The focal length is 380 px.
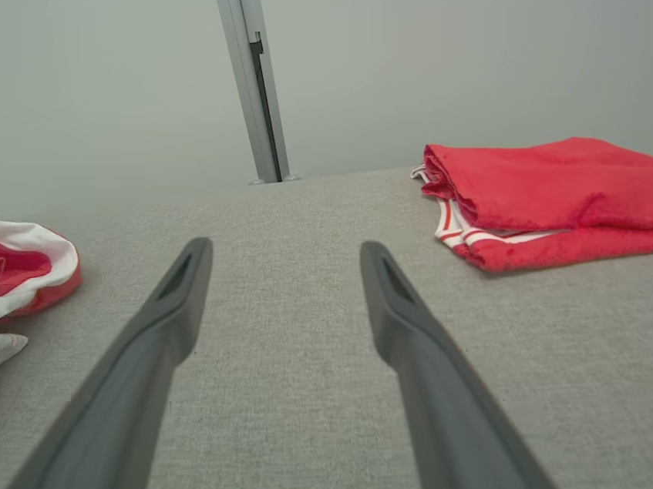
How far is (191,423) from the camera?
18.9cm

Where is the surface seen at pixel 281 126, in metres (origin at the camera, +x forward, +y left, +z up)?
(0.678, 0.084, 0.217)

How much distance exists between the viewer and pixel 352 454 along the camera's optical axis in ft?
0.569

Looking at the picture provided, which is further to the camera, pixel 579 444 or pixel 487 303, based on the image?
pixel 487 303

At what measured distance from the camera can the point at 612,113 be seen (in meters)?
0.661

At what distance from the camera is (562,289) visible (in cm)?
24.4

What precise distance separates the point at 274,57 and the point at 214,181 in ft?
0.864

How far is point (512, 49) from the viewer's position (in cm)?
60.5

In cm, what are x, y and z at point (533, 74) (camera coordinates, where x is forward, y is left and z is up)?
(62.7, -33.5, 27.8)

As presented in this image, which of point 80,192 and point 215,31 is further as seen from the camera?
point 80,192

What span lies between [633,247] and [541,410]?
0.495ft

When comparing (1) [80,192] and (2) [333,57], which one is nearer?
(2) [333,57]

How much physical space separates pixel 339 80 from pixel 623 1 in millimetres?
434

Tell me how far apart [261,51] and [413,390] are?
0.651m

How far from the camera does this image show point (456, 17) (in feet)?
1.900

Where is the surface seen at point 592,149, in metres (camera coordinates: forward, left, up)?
(0.356, -0.240, 0.087)

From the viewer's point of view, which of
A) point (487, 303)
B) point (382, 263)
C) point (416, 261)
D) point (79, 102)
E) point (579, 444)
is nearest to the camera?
point (382, 263)

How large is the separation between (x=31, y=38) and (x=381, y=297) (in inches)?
31.86

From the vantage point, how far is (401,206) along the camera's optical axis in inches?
13.67

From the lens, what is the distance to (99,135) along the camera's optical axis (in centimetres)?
68.1

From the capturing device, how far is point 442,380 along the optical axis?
0.072 meters

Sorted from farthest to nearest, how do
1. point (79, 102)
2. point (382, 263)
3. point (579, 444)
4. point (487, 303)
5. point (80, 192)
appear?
point (80, 192), point (79, 102), point (487, 303), point (579, 444), point (382, 263)

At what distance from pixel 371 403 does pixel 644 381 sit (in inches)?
5.21
